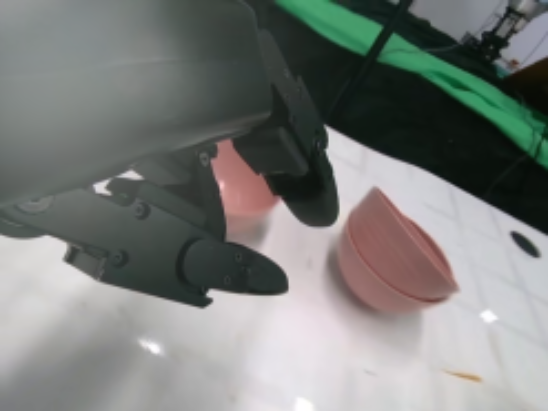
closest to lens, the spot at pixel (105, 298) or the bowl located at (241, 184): the spot at pixel (105, 298)
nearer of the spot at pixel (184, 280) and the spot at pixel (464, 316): the spot at pixel (184, 280)
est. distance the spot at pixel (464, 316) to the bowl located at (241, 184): 0.295 m
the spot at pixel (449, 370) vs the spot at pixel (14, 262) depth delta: 0.094 m
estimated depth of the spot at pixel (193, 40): 0.071 m
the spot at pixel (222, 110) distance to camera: 0.076 m
